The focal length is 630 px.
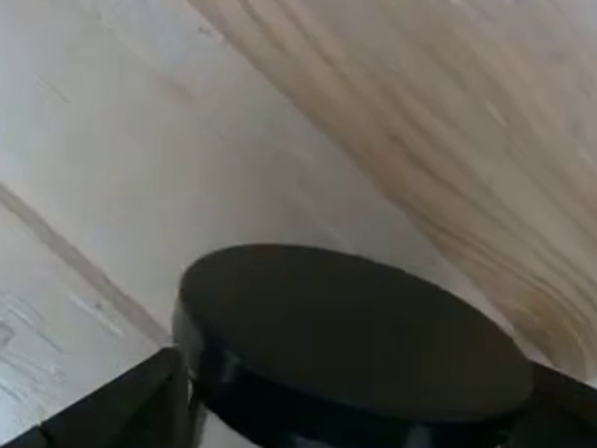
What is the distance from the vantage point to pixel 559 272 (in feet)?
0.337

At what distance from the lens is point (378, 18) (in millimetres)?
95

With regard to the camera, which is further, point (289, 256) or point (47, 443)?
point (289, 256)

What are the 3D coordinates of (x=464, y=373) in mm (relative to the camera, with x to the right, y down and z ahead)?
(22, 20, 84)

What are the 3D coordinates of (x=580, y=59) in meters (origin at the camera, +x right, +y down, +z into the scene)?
(0.041, -0.024, 0.094)

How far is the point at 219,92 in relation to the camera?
99mm

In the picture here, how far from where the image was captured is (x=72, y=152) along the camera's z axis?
103 millimetres

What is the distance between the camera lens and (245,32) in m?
0.097

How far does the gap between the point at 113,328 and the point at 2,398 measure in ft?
0.093

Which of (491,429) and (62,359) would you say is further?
(62,359)

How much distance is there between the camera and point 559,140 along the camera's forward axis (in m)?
0.097

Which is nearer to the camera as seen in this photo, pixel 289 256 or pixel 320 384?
pixel 320 384

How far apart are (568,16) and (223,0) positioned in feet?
0.164

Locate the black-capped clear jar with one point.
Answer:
(328, 410)

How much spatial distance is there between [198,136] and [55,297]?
4.0cm

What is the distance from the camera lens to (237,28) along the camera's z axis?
97 millimetres

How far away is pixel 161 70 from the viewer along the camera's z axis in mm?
99

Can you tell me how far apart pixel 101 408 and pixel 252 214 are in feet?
0.131
